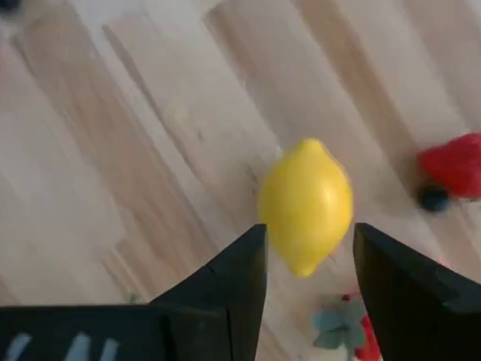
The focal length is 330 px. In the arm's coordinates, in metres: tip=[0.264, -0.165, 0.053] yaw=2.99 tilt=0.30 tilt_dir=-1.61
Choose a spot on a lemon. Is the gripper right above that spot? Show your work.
Lemon: pixel (307, 205)
Spot straight below the gripper: (311, 224)
Offset right in the picture ≈ -0.002 m
Offset up in the picture ≈ 0.008 m
Picture right, in the arm's axes = (cos(yaw), sin(yaw)) = (cos(2.99), sin(2.99)) = (-0.989, 0.151)
Picture up, in the arm's axes = (-sin(yaw), cos(yaw)) = (-0.151, -0.989)
Move = offset right × picture right + offset up × picture up = -0.002 × (-0.989, 0.151) + 0.008 × (-0.151, -0.989) = (0.001, -0.008) m
New position = tip + move = (0.264, -0.165) + (0.001, -0.008) = (0.265, -0.173) m
Length of the move = √(0.001² + (-0.008)²) = 0.008 m
Lined up (within 0.02 m)? 0.008 < 0.02, so yes
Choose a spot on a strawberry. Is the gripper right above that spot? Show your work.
Strawberry: pixel (468, 166)
Spot straight below the gripper: (311, 224)
Offset right in the picture ≈ 0.070 m
Offset up in the picture ≈ 0.024 m
Picture right, in the arm's axes = (cos(yaw), sin(yaw)) = (cos(2.99), sin(2.99)) = (-0.989, 0.151)
Picture up, in the arm's axes = (-sin(yaw), cos(yaw)) = (-0.151, -0.989)
Move = offset right × picture right + offset up × picture up = 0.070 × (-0.989, 0.151) + 0.024 × (-0.151, -0.989) = (-0.073, -0.013) m
New position = tip + move = (0.264, -0.165) + (-0.073, -0.013) = (0.191, -0.178) m
Length of the move = √((-0.073)² + (-0.013)²) = 0.074 m
Lined up (within 0.02 m)? 0.074 ≥ 0.02, so no
